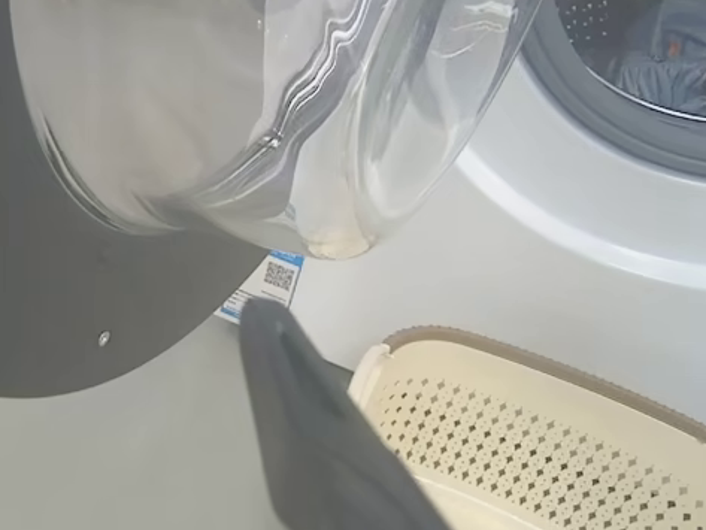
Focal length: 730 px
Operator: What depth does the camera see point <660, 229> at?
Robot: 60 centimetres
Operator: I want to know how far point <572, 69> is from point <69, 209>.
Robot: 41 centimetres
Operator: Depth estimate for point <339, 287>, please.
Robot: 68 centimetres
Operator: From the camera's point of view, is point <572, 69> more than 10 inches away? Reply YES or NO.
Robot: YES
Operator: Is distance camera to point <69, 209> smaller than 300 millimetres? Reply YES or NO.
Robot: YES
